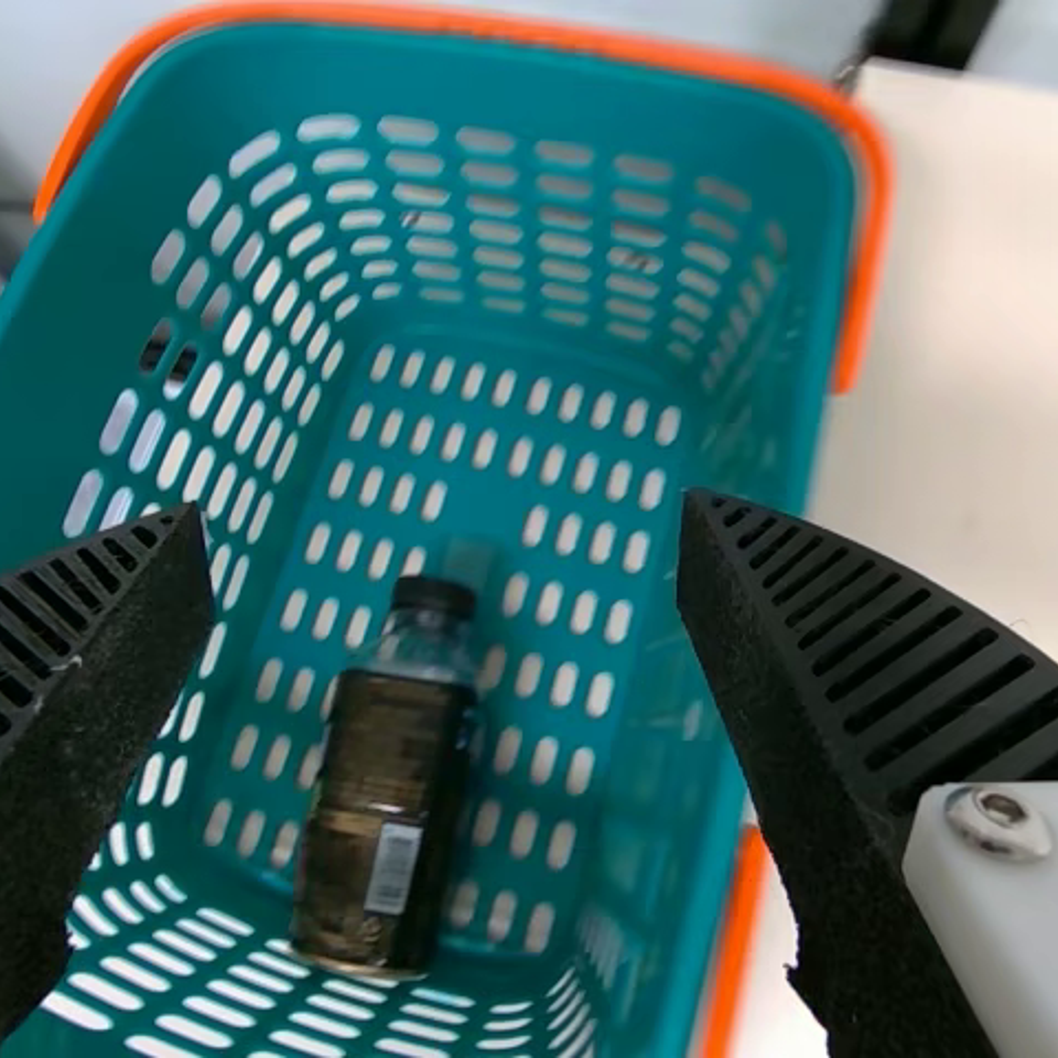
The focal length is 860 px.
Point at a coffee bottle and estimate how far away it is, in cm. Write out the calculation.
Position in the image: (382, 816)
Opposite edges: (352, 973), (431, 580)
Size in the image = sqrt((431 - 352)^2 + (973 - 580)^2) = 401 px
Physical size ≈ 16.6 cm
Distance from the camera = focal length * physical size / size in the image = 860 * 16.6 / 401 = 35.6 cm
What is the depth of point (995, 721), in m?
0.084
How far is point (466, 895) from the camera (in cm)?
41.0
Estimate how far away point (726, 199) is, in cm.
32.7
